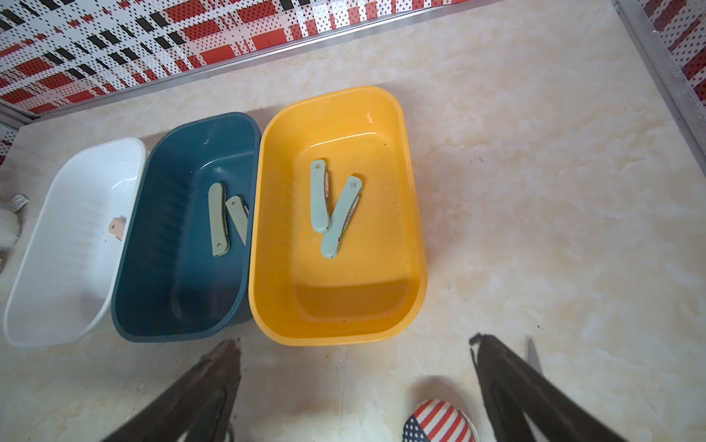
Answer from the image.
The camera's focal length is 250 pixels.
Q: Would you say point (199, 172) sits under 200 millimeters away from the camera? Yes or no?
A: no
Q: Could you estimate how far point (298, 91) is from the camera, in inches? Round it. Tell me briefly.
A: In this image, the depth of point (298, 91) is roughly 16 inches.
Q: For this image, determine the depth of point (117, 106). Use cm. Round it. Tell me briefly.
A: From where the picture was taken, point (117, 106) is about 50 centimeters away.
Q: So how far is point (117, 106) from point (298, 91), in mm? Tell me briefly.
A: Going straight from point (117, 106) to point (298, 91) covers 402 millimeters.
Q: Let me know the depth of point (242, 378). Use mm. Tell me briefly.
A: Point (242, 378) sits 275 millimeters from the camera.
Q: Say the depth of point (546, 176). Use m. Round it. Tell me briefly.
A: The z-distance from the camera to point (546, 176) is 0.27 meters.
